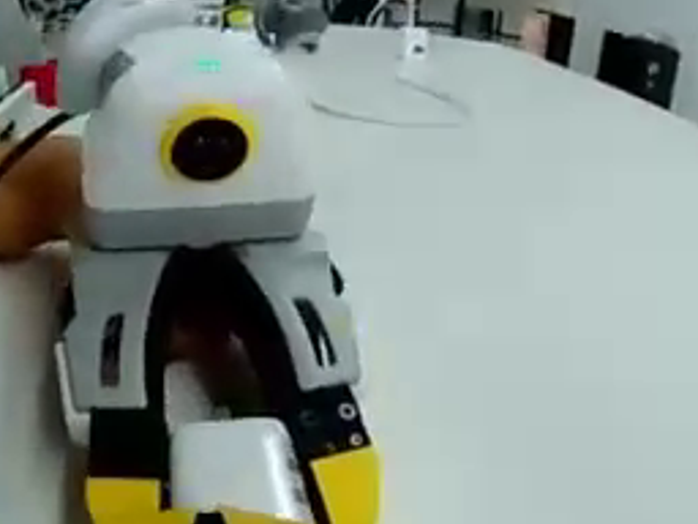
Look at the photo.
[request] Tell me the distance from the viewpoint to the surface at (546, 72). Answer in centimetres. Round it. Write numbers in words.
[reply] One hundred thirty-four centimetres.
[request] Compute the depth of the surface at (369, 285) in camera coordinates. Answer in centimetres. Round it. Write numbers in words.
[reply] Thirty-one centimetres.
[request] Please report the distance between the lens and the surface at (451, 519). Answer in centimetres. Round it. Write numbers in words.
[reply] Eighteen centimetres.
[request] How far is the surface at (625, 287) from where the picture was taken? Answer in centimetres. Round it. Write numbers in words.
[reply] Thirty-six centimetres.
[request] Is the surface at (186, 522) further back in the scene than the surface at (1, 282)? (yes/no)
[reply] No.
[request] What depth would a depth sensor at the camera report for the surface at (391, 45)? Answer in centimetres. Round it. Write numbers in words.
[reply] One hundred thirty-two centimetres.
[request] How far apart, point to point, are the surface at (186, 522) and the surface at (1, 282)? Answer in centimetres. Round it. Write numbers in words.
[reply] Twenty-two centimetres.
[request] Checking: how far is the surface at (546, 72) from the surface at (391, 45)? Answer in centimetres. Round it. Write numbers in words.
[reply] Forty centimetres.
